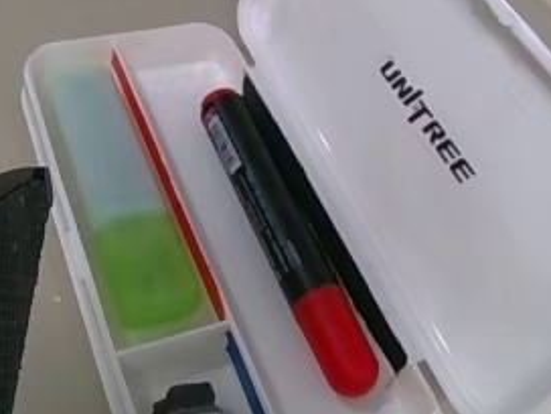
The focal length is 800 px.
Query: Say the depth of the surface at (337, 153).
Result: 28.1 cm
Query: Need depth of the surface at (280, 301) from the camera.
Result: 27.4 cm
Query: Quick one: depth of the surface at (306, 159)?
Result: 28.7 cm
Query: the depth at the surface at (231, 88)?
Result: 32.8 cm
Query: What is the depth value of the surface at (252, 382)?
Result: 24.5 cm
Query: distance camera the surface at (27, 305)
Result: 9.5 cm
Query: How far is the surface at (136, 311) from where the picture was taken?
Result: 25.0 cm
